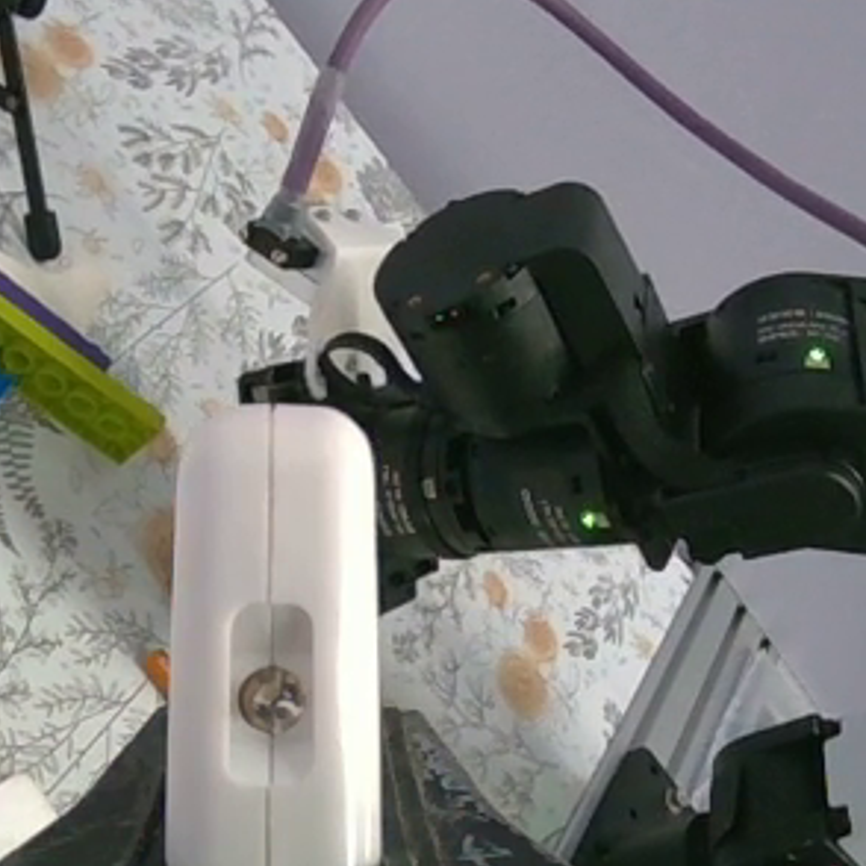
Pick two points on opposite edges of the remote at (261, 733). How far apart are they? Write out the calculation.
True size ≈ 1.6 cm
Edge pixels: (172, 733), (381, 733)
Size in the image = 381 - 172 = 209 px
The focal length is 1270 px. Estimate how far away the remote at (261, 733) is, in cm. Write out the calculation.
Depth = focal length × true size / size in the image = 1270 × 1.6 / 209 = 9.7 cm
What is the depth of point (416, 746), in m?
0.13
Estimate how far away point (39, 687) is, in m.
0.48
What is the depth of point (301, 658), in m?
0.10
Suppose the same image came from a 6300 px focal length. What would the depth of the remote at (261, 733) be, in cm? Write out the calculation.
Depth = focal length × true size / size in the image = 6300 × 1.6 / 209 = 48.2 cm
